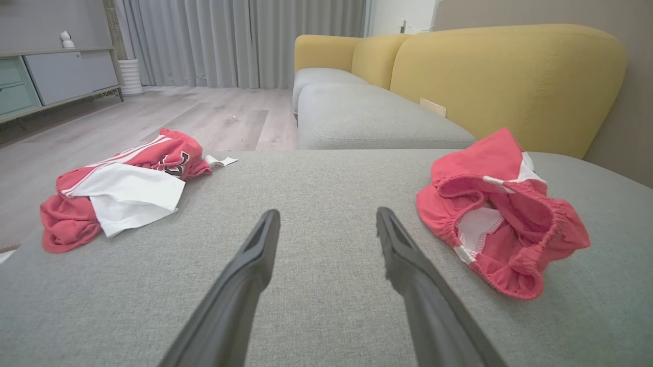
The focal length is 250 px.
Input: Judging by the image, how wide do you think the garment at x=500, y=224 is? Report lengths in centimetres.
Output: 11.6
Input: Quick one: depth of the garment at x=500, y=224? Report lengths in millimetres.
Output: 252
